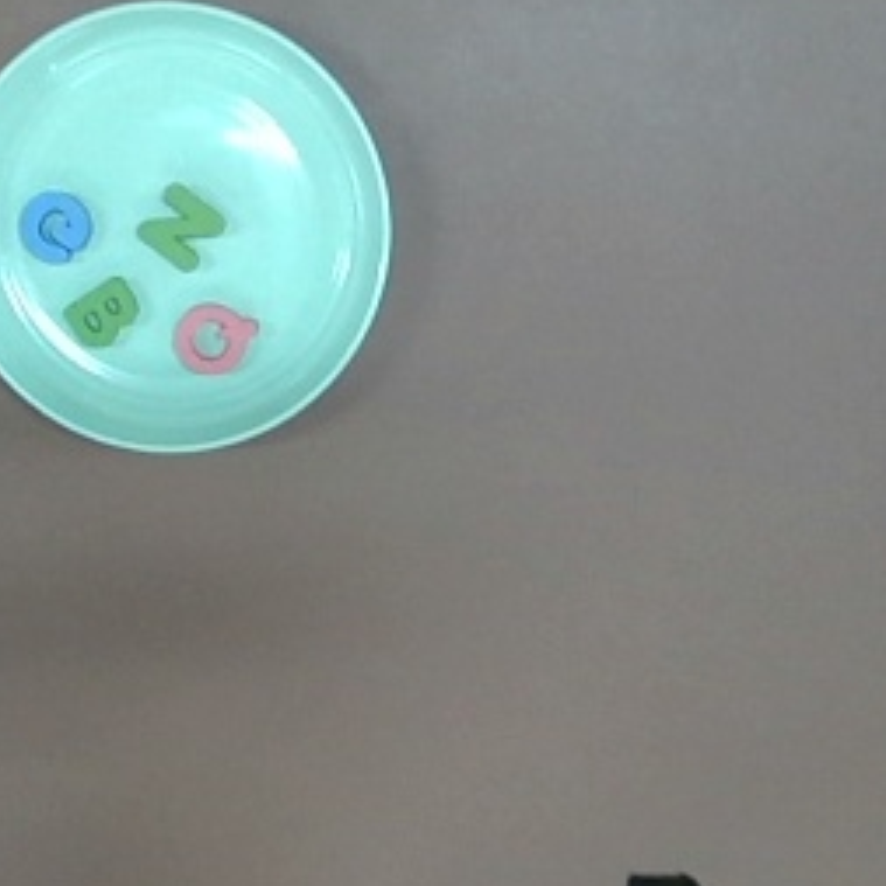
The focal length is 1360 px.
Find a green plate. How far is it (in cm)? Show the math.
Position in the image: (162, 201)
Edges: (168, 5), (168, 450)
Size in pixels = 450 - 5 = 445 px
Actual size ≈ 19.7 cm
Distance from the camera = focal length · actual size / size in pixels = 1360 · 19.7 / 445 = 60.2 cm
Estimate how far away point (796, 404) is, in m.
0.627
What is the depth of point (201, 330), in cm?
62.7
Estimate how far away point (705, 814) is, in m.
0.662
